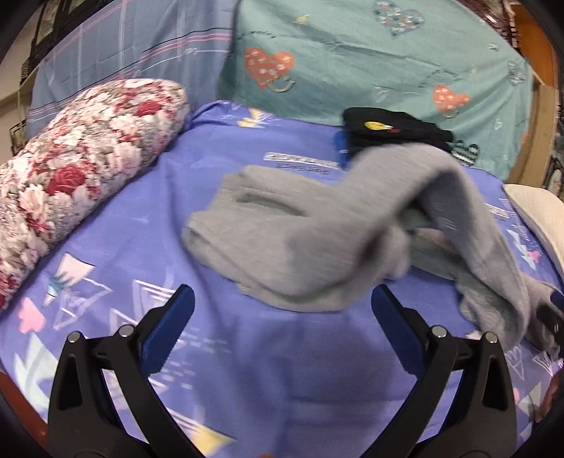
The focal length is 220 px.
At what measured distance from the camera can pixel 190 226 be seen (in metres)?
0.198

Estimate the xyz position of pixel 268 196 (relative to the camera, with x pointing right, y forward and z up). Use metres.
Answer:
(-0.014, 0.227, 0.030)

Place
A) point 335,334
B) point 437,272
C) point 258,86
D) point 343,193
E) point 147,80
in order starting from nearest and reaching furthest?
1. point 343,193
2. point 335,334
3. point 437,272
4. point 147,80
5. point 258,86

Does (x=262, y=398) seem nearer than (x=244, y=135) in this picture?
Yes

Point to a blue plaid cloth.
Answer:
(123, 60)

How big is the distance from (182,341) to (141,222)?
21.1cm

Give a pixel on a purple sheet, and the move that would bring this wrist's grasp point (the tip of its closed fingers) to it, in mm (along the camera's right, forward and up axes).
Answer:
(282, 370), offset (1, 25, -89)

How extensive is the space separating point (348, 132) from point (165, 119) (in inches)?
16.73

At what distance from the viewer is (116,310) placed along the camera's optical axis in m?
0.167

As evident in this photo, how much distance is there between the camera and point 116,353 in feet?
0.158

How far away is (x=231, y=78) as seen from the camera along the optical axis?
0.554 m

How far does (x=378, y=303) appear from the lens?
0.344ft

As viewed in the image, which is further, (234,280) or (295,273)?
(234,280)

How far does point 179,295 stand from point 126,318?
144 millimetres

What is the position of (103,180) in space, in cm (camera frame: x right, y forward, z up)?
(-32.6, 29.3, 8.2)

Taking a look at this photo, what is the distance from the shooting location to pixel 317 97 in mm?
547

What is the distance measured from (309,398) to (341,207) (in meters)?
0.154

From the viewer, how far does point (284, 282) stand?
0.169 m

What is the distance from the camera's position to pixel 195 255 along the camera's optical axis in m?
0.237
